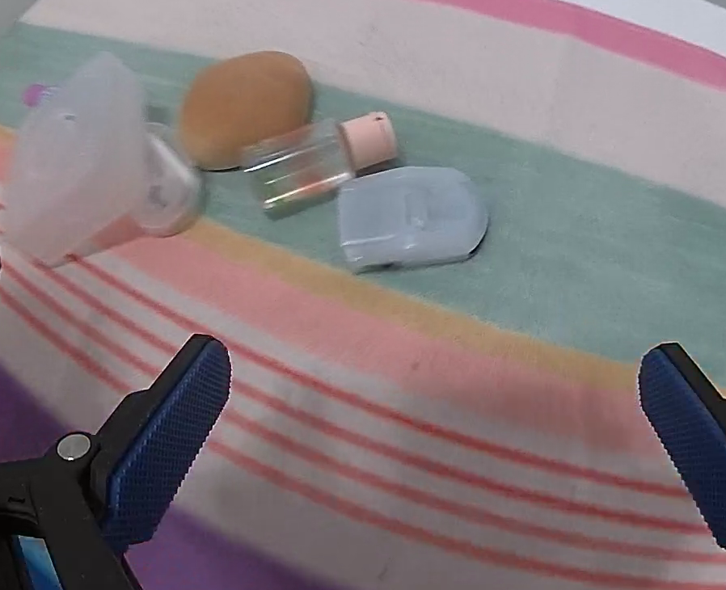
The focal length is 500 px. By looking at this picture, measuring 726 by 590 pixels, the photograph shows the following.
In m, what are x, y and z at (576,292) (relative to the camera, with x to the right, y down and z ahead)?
(0.080, 0.001, 0.177)

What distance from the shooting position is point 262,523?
16.1cm

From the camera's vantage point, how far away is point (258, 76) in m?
0.208

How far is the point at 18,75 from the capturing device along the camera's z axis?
0.261 meters

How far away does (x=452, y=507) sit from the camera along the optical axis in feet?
0.514

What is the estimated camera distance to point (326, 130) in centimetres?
19.1

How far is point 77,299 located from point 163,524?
0.103 metres

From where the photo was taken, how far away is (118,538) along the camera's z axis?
0.223 ft

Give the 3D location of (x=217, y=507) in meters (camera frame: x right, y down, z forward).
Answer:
(-0.054, 0.078, 0.164)

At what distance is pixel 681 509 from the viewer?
0.469 ft

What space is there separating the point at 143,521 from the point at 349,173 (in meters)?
0.151

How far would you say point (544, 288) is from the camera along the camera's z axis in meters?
0.179

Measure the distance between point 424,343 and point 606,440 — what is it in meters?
0.075

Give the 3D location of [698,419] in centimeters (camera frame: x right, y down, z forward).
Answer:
(6.1, 2.7, 7.7)

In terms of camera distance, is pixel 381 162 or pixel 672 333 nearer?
pixel 672 333

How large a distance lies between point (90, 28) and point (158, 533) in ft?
1.002

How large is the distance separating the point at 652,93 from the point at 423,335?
17.0cm

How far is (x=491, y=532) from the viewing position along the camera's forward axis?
0.498 ft

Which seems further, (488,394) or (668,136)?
(668,136)

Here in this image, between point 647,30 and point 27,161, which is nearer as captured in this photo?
point 27,161

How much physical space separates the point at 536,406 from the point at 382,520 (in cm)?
6.6

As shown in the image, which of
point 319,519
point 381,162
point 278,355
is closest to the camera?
point 319,519

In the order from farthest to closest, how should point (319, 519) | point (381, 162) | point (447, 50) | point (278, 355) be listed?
point (447, 50) > point (381, 162) > point (278, 355) > point (319, 519)
